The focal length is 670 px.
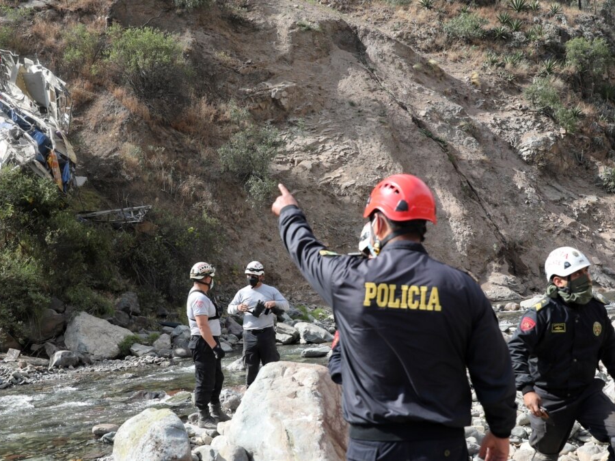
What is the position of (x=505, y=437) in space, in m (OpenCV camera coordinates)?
(0.78, 0.82, 2.71)

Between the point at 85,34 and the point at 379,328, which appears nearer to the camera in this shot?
the point at 379,328

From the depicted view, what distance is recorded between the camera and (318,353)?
12069 millimetres

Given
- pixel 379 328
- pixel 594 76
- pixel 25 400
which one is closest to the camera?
pixel 379 328

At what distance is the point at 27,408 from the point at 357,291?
8.04 m

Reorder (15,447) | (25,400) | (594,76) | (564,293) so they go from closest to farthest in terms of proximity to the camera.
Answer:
(564,293), (15,447), (25,400), (594,76)

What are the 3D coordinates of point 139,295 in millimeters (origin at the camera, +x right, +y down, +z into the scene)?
(-4304, 1660, 16973)

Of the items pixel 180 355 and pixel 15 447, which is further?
pixel 180 355

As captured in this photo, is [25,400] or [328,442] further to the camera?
[25,400]

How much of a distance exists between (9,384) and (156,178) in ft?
36.0

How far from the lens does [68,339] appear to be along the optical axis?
13505 mm

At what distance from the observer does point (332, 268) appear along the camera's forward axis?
2.64 meters

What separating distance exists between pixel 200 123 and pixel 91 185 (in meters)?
5.34

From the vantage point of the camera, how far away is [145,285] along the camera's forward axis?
1751 centimetres

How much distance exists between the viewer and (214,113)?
2440 centimetres

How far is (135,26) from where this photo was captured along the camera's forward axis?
26115 millimetres

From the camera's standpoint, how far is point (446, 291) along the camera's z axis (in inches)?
97.5

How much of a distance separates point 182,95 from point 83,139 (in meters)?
4.34

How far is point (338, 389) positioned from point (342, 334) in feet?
10.4

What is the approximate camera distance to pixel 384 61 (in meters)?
28.7

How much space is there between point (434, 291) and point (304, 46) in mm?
26653

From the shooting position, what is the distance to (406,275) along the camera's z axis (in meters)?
2.49

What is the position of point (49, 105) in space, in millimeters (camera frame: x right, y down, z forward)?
(-7541, -3659, 19280)
